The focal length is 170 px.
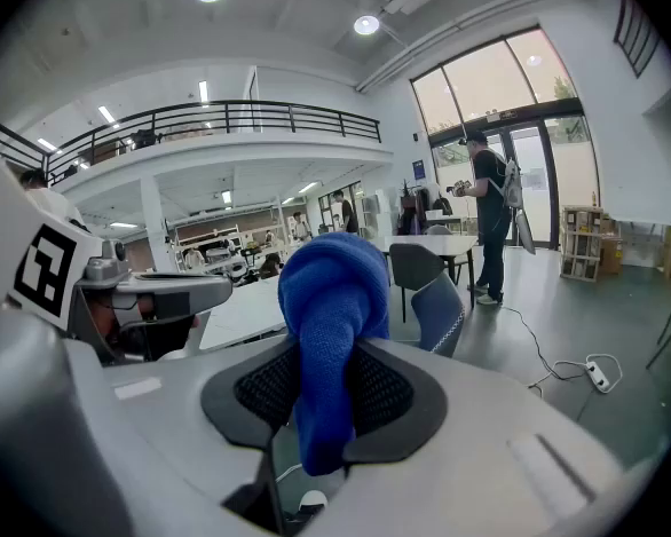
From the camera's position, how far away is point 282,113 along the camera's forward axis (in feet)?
8.090

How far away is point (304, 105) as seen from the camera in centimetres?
255.0

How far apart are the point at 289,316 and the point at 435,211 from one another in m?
3.685

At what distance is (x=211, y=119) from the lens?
1.920m

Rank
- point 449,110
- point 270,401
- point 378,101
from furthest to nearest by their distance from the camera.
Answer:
point 378,101
point 449,110
point 270,401

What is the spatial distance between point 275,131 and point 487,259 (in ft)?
12.347

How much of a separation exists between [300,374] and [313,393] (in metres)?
0.012

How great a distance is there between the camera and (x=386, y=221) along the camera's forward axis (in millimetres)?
4006

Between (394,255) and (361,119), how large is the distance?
13.805ft

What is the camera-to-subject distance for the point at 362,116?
132.08 inches

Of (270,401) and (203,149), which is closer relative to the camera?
(270,401)

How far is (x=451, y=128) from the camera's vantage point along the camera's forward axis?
2629 mm

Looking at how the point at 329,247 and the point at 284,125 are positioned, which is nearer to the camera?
the point at 329,247

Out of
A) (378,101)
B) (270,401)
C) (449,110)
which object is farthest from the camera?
(378,101)

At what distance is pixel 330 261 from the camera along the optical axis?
9.5 centimetres

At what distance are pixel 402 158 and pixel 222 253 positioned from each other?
4.459 metres

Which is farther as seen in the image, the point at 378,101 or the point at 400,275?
the point at 378,101

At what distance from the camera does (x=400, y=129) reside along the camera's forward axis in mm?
3322

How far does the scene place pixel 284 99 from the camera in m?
2.384

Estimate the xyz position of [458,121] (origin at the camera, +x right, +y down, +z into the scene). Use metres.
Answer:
(2.636, -3.005, 2.446)

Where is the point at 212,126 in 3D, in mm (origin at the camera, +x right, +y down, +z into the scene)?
(-2124, -2418, 2000)

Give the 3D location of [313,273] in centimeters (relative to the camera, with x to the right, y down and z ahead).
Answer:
(-1.2, 0.3, 9.3)

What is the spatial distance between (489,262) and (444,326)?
1.633 metres
